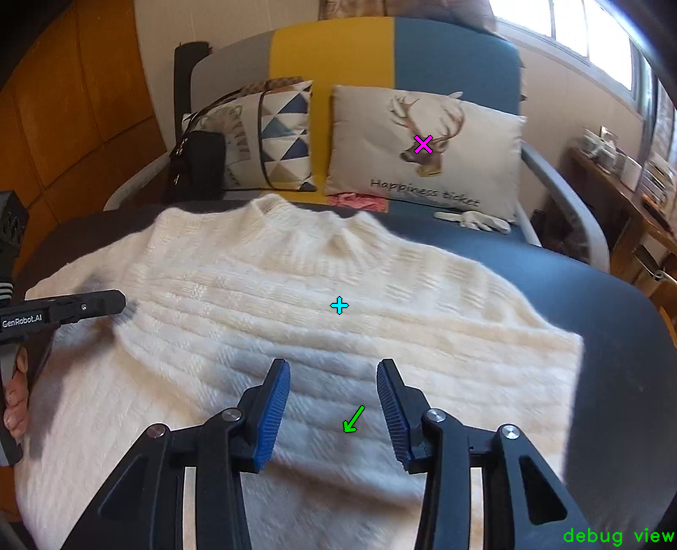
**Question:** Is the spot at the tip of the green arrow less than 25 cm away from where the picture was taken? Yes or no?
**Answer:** yes

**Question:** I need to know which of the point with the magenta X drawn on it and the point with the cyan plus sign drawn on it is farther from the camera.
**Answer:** point with the magenta X drawn on it

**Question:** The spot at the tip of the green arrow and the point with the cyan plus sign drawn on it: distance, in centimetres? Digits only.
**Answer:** 8.2

